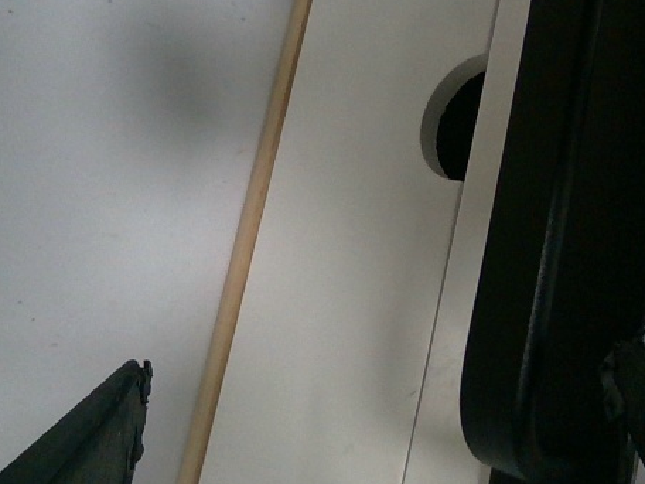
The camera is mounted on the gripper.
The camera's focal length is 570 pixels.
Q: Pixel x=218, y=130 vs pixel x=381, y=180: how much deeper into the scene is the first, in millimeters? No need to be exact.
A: Approximately 59 millimeters
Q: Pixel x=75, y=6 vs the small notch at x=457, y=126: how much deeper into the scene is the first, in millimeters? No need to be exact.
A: Approximately 37 millimeters
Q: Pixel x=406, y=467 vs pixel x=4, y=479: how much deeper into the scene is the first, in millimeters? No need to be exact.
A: Approximately 81 millimeters
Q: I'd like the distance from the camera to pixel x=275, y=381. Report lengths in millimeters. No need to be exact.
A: Approximately 208 millimeters
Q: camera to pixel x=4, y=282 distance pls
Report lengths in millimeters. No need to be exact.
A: Approximately 195 millimeters
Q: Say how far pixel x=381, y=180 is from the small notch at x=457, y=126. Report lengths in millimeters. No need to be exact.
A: Approximately 32 millimeters
